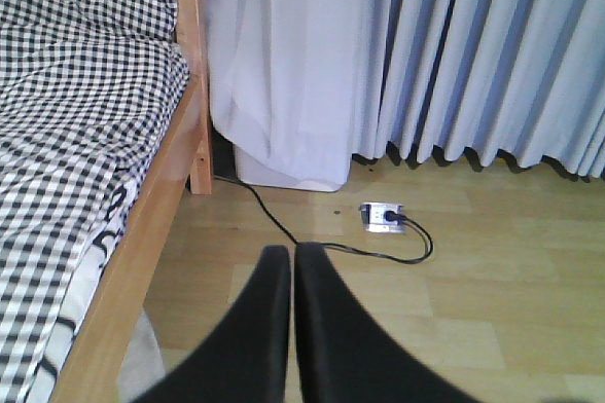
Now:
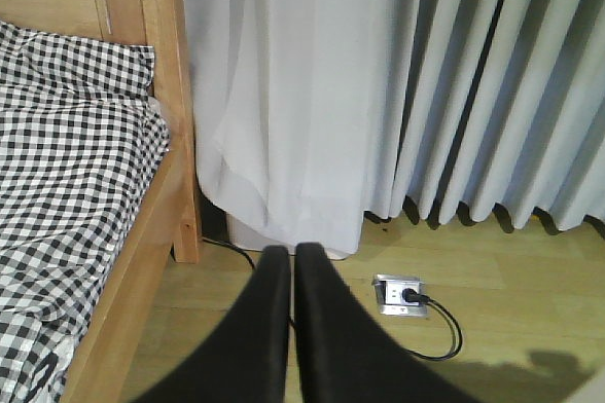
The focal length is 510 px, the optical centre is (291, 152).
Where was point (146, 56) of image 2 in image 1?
[170, 6]
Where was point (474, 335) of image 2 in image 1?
[444, 246]
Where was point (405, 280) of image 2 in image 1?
[387, 203]
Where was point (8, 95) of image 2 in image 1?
[65, 31]
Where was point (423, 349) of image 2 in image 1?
[399, 254]
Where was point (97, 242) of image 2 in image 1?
[144, 130]
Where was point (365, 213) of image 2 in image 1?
[354, 154]
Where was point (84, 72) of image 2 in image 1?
[121, 18]
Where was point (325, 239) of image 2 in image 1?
[319, 170]
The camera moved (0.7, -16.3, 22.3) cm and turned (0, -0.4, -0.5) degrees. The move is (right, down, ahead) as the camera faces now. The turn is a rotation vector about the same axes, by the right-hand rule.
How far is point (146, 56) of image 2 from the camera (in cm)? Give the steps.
Match in image 1: (170, 6)
Lens distortion: small
Without the rotation = (170, 6) rotated by (0, 0.4, 0.5) degrees = (175, 5)
Parallax in y = 5 - 56 = -51 px
Pixels from centre = 5 - 152 = -147 px
Depth = (focal length * move down - pixels from centre * move ahead) / parallax = (510 * (-16.3) - (-147) * 22.3) / (-51) = (-8313 - (-3278.1)) / (-51) = -5034.9 / (-51) = 98.7 cm
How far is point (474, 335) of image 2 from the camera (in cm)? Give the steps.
Match in image 1: (444, 246)
Lens distortion: small
Without the rotation = (444, 246) rotated by (0, 0.4, 0.5) degrees = (447, 248)
Parallax in y = 248 - 335 = -87 px
Pixels from centre = 248 - 152 = 96 px
Depth = (focal length * move down - pixels from centre * move ahead) / parallax = (510 * (-16.3) - 96 * 22.3) / (-87) = (-8313 - 2140.8) / (-87) = -10453.8 / (-87) = 120.2 cm
